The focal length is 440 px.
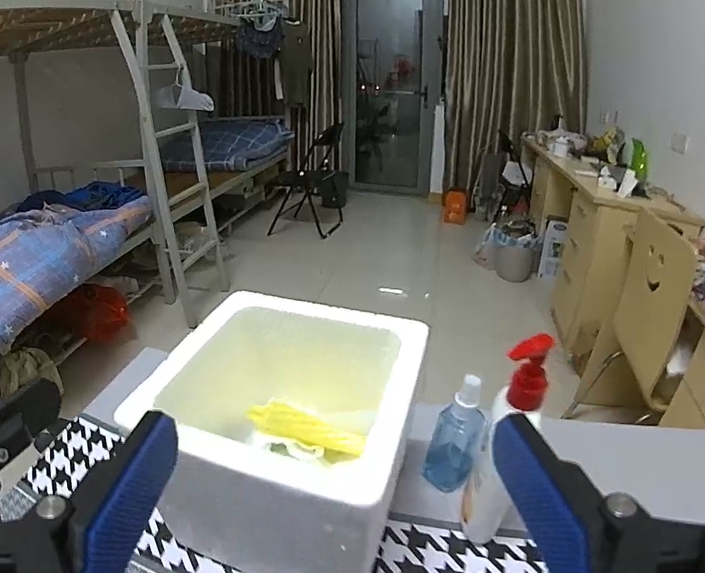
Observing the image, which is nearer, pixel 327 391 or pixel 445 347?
pixel 327 391

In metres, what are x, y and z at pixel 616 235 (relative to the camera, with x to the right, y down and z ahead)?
(1.049, -0.206, 1.485)

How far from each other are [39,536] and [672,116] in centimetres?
249.4

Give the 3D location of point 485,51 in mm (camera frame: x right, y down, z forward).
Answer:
(1097, -1906, 3039)

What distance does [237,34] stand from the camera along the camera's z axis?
257.8 cm

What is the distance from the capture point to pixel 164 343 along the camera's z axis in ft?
5.877

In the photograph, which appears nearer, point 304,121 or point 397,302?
point 397,302

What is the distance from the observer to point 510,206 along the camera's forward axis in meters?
2.853

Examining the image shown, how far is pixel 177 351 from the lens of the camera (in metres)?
0.298

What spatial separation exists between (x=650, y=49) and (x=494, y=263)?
1.668m

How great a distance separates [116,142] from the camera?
8.683 ft

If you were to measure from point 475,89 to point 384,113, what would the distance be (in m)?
0.851

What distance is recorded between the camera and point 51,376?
1.364 meters

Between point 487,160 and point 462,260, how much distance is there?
93.6cm

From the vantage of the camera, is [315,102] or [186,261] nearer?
[186,261]

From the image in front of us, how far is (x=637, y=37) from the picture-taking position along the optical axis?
188.8 centimetres

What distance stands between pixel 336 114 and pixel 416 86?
2.430 feet

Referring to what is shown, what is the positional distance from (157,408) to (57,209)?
69.60 inches

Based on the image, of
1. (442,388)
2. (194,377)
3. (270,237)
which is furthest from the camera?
(270,237)

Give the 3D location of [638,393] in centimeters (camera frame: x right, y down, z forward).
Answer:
(111.6, 40.6, 137.6)

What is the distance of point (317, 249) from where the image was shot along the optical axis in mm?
2756

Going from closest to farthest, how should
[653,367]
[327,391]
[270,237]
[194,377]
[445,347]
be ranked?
[194,377], [327,391], [653,367], [445,347], [270,237]

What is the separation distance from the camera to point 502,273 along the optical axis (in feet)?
8.001
